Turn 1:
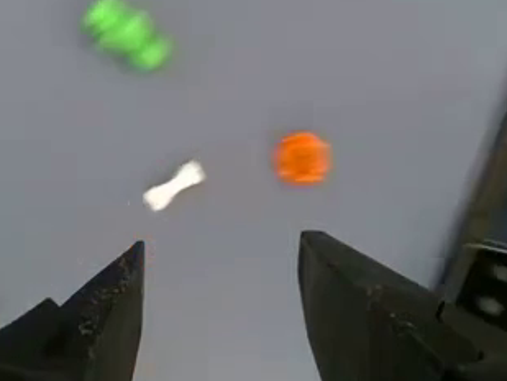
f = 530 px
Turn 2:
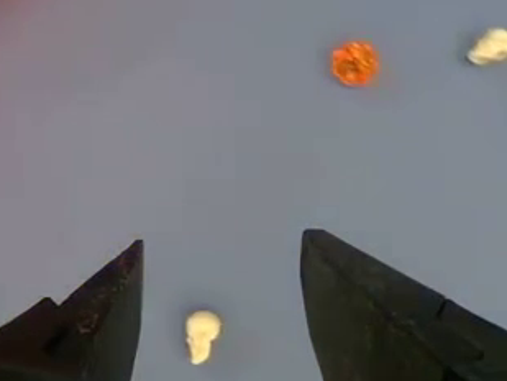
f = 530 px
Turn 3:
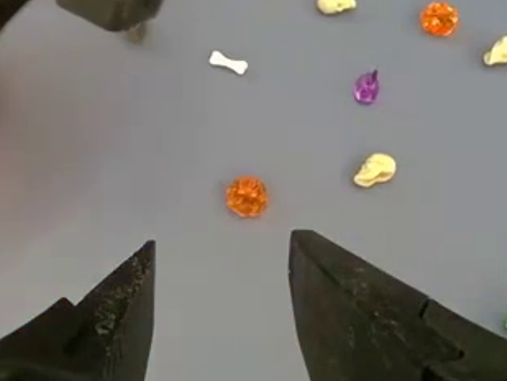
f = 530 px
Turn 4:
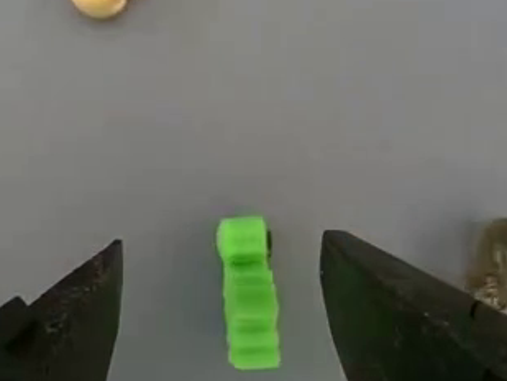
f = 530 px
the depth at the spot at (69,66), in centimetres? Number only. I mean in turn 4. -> 12.7
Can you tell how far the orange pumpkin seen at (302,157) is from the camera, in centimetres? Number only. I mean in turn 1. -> 25.5
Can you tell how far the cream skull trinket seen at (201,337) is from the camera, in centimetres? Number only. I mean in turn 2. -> 24.8
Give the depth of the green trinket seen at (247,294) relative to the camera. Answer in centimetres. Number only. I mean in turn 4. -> 11.9
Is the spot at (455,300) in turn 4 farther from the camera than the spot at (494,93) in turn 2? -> No
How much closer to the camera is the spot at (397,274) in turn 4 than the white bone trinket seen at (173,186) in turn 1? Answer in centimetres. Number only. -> 12.7
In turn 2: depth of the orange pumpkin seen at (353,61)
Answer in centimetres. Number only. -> 28.7
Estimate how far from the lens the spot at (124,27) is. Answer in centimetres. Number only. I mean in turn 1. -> 18.9
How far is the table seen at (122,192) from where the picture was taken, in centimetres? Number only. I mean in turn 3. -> 30.9
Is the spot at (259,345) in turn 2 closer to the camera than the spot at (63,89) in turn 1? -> No
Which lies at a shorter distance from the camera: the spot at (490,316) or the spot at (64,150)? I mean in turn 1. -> spot at (64,150)
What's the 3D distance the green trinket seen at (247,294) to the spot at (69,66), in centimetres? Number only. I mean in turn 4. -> 7.0
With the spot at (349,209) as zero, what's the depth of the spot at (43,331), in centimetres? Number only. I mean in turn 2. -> -22.3
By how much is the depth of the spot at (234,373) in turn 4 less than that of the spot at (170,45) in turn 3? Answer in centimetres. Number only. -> 22.2
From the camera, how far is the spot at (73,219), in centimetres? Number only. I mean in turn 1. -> 19.7
